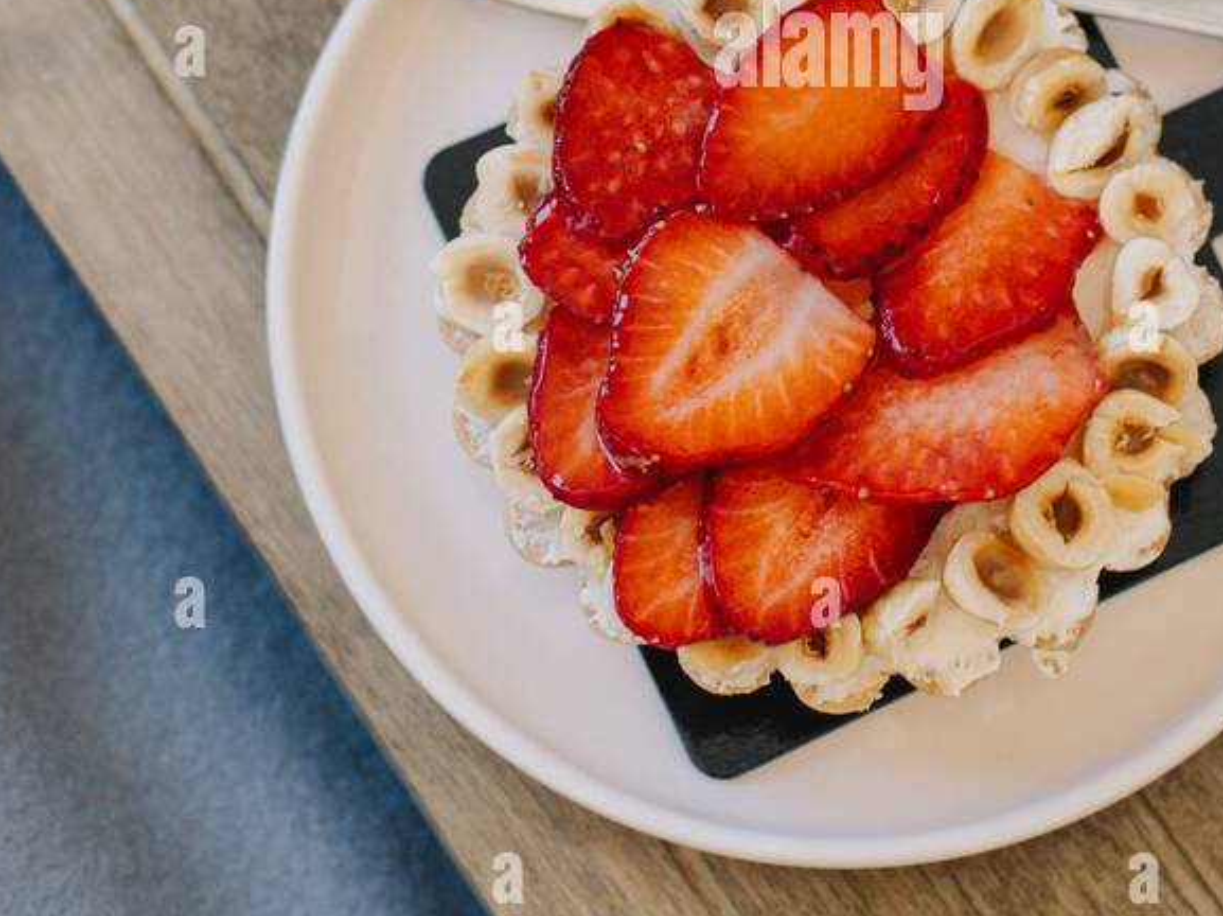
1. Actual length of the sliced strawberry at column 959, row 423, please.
2in
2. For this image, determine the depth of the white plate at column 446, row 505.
22in
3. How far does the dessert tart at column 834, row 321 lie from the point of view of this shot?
21in
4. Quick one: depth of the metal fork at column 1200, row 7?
23in
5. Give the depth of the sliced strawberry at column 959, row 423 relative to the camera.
21in
